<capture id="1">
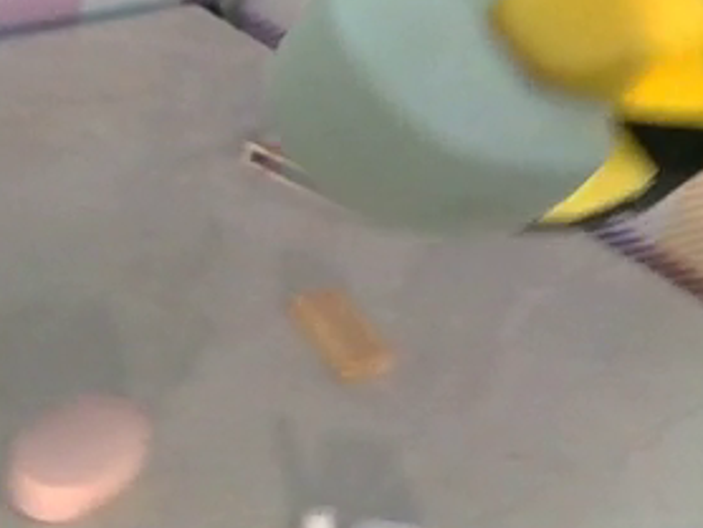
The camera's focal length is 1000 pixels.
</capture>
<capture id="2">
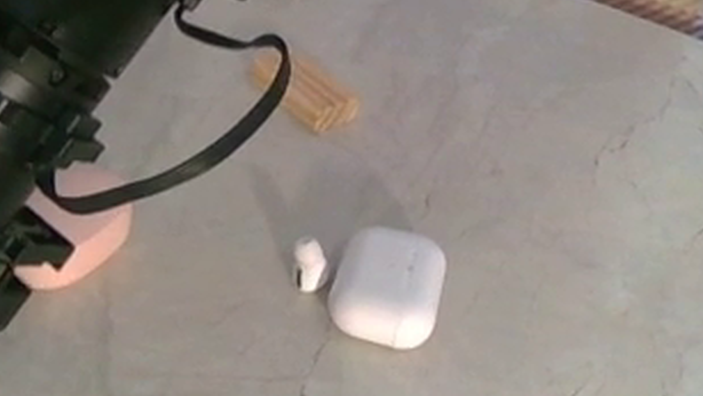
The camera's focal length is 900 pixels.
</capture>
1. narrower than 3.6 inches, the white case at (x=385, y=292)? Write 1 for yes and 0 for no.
1
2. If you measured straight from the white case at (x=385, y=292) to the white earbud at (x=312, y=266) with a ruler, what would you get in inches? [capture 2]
1.4 inches.
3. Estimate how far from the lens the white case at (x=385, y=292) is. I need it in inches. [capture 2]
14.4 inches.
